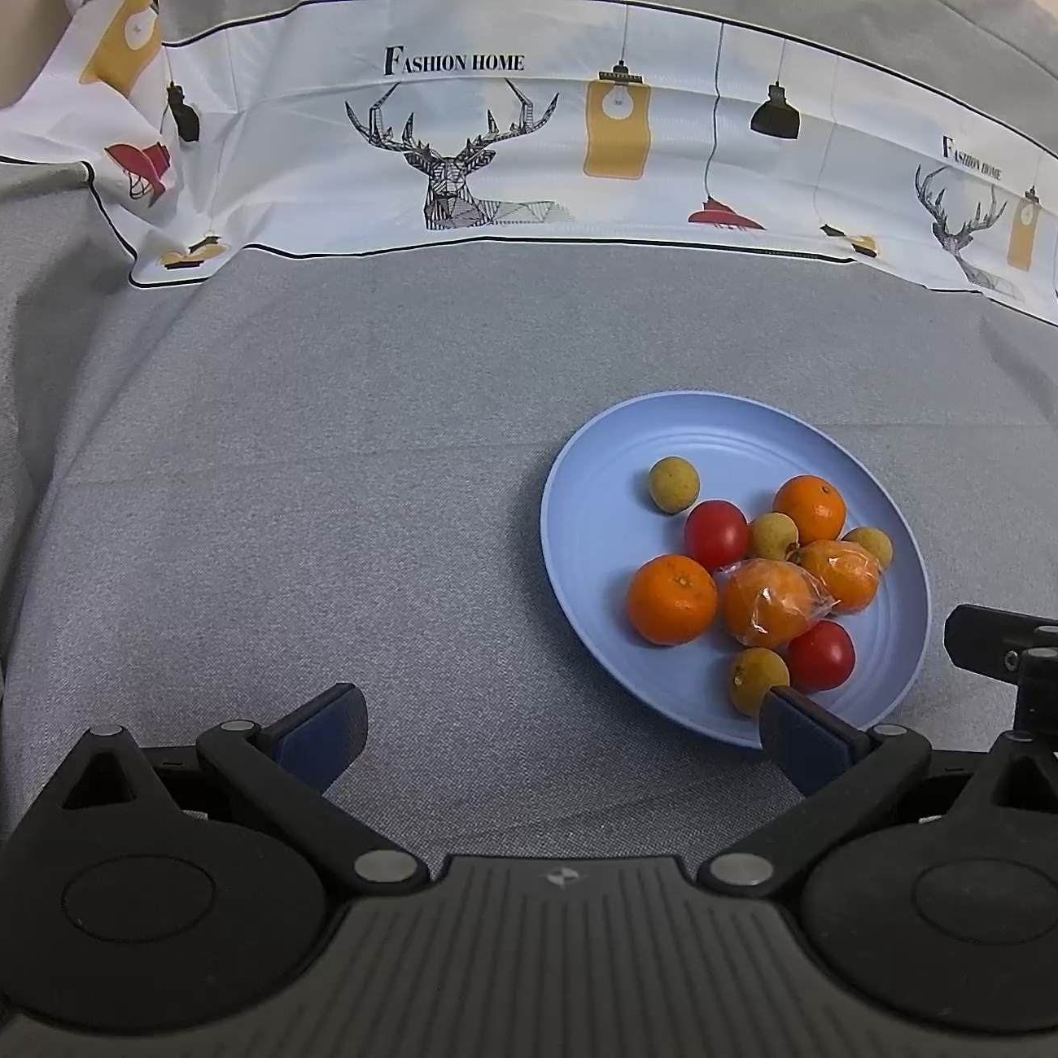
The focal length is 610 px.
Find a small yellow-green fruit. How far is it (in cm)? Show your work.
Pixel: (671, 483)
Edge pixels: (661, 459), (685, 508)
Size in the image = √((685 − 661)² + (508 − 459)²) = 55 px
Actual size ≈ 2.7 cm
Distance = focal length × actual size ÷ size in the image = 610 × 2.7 ÷ 55 = 29.9 cm
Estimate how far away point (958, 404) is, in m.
0.41
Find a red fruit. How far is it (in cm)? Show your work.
Pixel: (716, 534)
Edge pixels: (704, 501), (726, 565)
Size in the image = √((726 − 704)² + (565 − 501)²) = 68 px
Actual size ≈ 3.2 cm
Distance = focal length × actual size ÷ size in the image = 610 × 3.2 ÷ 68 = 28.7 cm
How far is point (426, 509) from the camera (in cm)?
28.5
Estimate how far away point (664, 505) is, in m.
0.29
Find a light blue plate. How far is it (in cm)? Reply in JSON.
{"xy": [599, 519], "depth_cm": 28.9}
